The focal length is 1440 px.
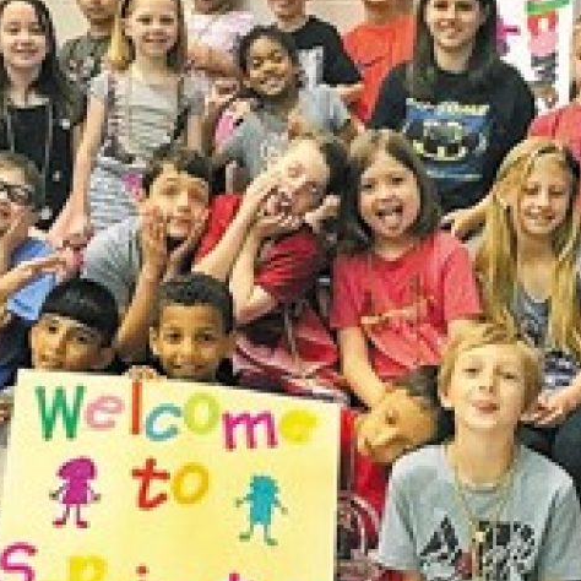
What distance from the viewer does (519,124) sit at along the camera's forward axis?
3375 mm

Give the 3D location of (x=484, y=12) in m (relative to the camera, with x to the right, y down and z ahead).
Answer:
(0.45, -0.65, 3.38)

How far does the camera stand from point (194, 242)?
3.00 meters

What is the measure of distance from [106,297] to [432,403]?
670 millimetres

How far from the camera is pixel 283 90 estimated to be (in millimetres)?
3666

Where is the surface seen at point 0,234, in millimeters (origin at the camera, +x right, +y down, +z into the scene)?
(-617, -119, 3044)

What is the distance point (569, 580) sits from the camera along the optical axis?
2.20 meters

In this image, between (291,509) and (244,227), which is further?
(244,227)

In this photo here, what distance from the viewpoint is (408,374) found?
2.62m

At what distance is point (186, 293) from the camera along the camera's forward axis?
258cm

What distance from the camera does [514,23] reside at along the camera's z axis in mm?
3856

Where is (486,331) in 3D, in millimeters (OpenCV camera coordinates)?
(309, 65, 2285)

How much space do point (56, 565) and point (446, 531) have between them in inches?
26.1

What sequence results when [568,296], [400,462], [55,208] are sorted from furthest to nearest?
1. [55,208]
2. [568,296]
3. [400,462]

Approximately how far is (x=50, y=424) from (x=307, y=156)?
2.57 ft

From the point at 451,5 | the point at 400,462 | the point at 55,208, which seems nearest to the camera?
the point at 400,462

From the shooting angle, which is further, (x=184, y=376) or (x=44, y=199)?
(x=44, y=199)

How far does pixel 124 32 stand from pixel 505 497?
212cm

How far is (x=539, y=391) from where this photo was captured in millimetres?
2393

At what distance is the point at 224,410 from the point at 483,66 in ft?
4.34

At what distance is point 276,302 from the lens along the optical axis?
2901 millimetres

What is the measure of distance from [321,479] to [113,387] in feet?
1.30
